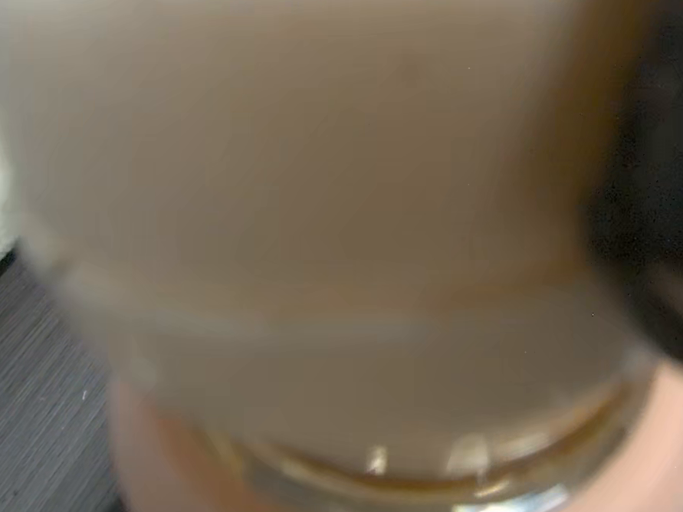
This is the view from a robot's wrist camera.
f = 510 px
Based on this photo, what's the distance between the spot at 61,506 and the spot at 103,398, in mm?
It's about 45 millimetres.
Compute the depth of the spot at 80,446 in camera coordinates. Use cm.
About 29.1 centimetres from the camera.
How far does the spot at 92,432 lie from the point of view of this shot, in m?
Approximately 0.293 metres.
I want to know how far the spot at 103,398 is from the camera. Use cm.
Its depth is about 30.0 centimetres.
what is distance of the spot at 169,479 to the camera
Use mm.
It's about 105 millimetres away.
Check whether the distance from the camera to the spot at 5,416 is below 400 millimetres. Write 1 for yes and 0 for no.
1
